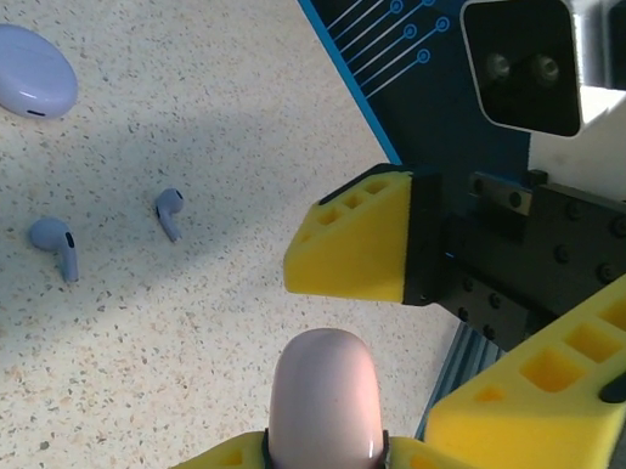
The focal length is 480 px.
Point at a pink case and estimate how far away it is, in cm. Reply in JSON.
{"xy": [325, 425], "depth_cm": 7.6}
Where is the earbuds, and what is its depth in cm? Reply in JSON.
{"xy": [56, 243], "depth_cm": 22.7}
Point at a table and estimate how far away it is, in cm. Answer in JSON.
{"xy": [152, 376], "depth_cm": 24.9}
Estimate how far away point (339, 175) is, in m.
0.51
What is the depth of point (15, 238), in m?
0.22
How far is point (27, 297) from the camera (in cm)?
21.5
